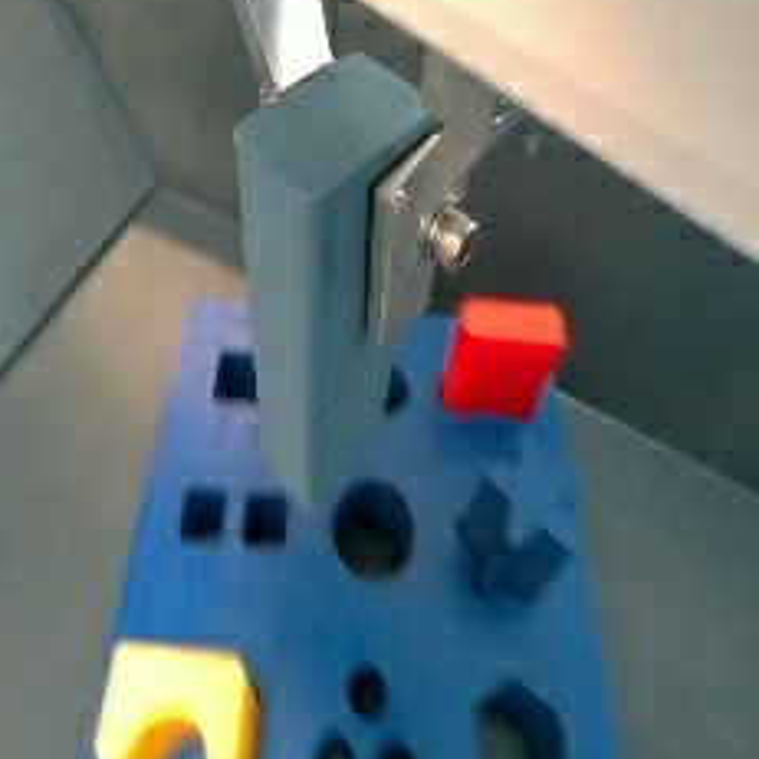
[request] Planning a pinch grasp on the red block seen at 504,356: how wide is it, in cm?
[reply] 5.3 cm
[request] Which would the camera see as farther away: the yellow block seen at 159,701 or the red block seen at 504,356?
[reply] The red block
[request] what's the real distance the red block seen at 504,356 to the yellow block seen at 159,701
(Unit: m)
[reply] 0.196 m
